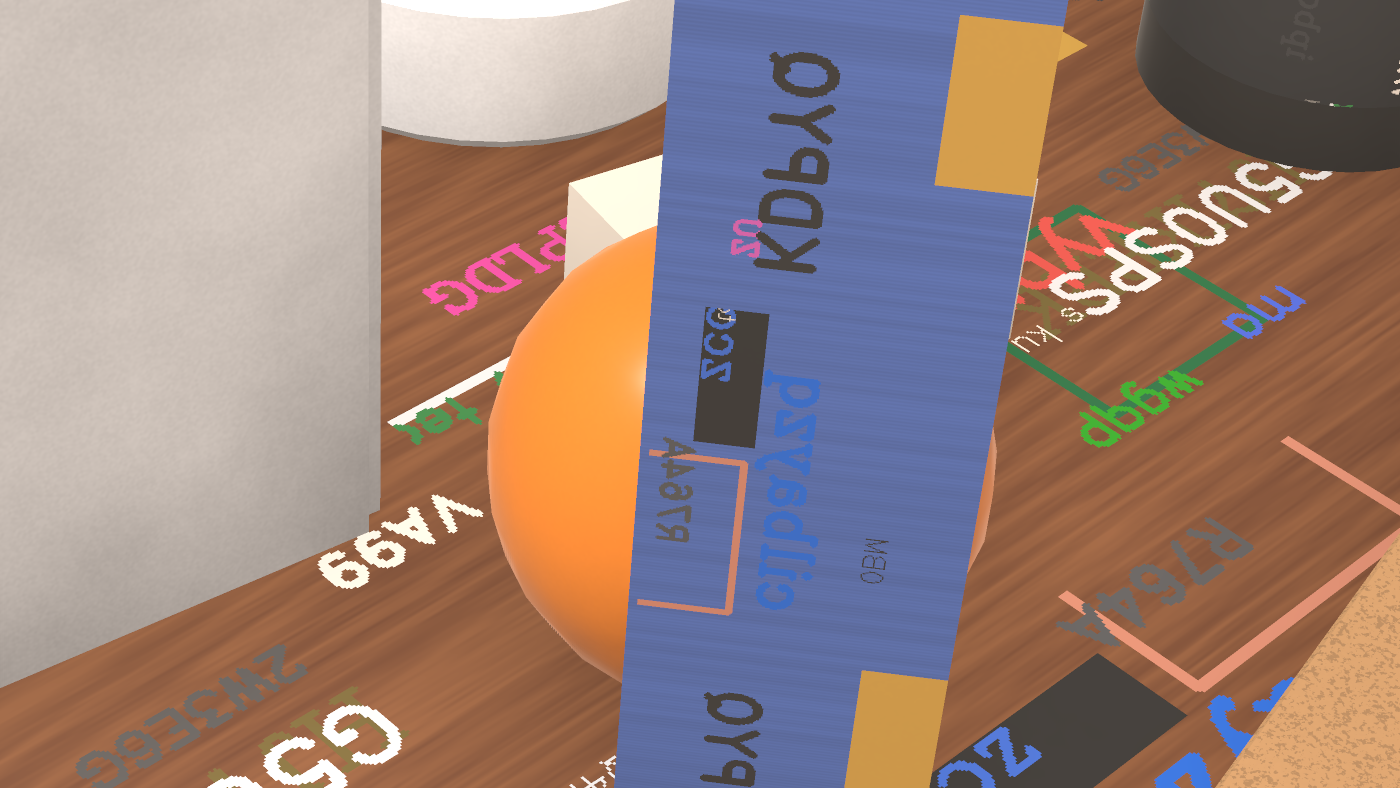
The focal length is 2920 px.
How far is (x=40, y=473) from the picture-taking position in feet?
1.36

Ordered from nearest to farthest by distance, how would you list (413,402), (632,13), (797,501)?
(797,501) → (413,402) → (632,13)

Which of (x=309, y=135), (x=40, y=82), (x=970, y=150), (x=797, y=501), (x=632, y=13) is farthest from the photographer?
(x=632, y=13)

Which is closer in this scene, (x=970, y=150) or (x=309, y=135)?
(x=970, y=150)

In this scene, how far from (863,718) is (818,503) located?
0.03 m

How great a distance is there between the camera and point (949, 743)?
0.44 m

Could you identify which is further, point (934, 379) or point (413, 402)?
point (413, 402)

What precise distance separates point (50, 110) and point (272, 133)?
0.04m

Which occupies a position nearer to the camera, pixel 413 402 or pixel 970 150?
pixel 970 150

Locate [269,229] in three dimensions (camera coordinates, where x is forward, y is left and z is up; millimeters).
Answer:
(416, 61, 23)

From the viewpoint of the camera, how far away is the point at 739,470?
1.067 ft

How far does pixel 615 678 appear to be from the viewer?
426 millimetres

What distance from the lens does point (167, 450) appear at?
428mm

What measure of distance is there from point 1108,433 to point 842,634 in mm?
169

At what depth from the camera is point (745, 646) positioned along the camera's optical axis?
34.2 cm

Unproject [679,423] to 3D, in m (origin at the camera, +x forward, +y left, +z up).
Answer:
(0.322, 0.002, -0.003)

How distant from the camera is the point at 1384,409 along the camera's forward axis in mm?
510

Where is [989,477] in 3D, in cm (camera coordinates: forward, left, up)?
(42.2, -4.2, -1.2)

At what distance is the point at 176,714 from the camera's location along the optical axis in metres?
0.43

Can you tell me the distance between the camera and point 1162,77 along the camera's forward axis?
0.58 metres

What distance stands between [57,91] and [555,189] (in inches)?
6.80

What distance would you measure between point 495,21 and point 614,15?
2.3cm

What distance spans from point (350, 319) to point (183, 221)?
1.54 inches
